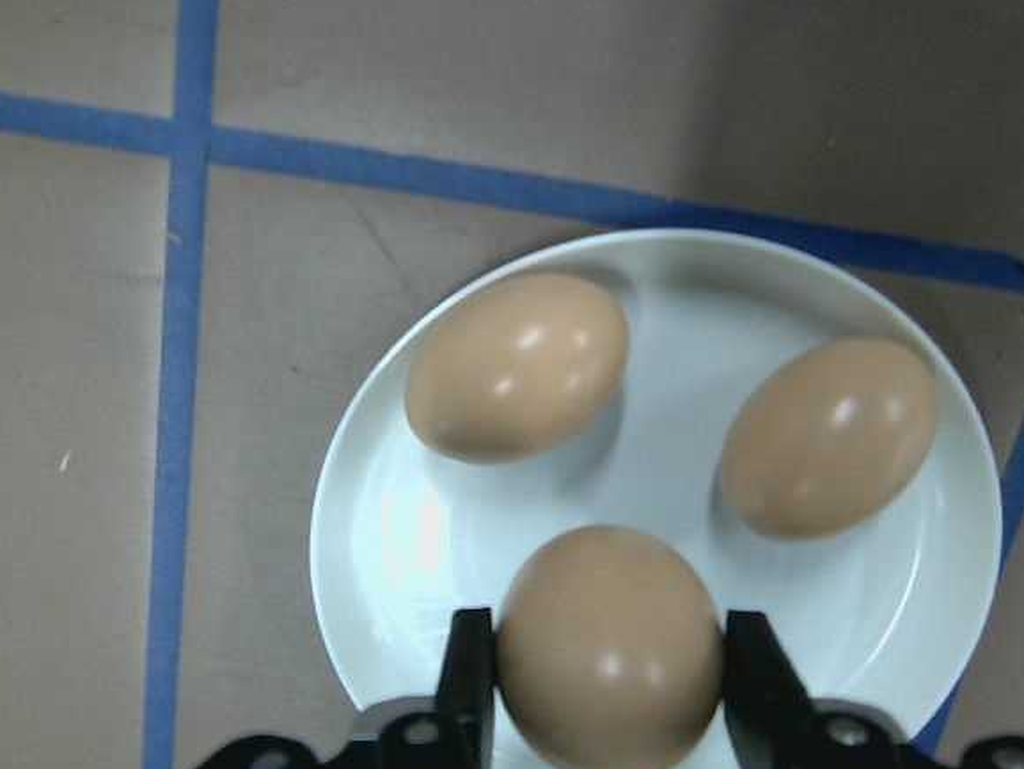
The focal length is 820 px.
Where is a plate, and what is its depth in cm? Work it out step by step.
Position in the image: (382, 553)
Endpoints: (325, 459), (997, 492)
Apparent size = √((997 - 325)² + (492 - 459)²) = 673 px
Real size ≈ 17.3 cm
Depth = focal length · real size / apparent size = 820 · 17.3 / 673 = 21.1 cm
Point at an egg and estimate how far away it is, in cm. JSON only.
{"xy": [609, 649], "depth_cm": 13.5}
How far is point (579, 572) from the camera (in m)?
0.143
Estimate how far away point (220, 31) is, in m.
0.202
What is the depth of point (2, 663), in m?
0.252
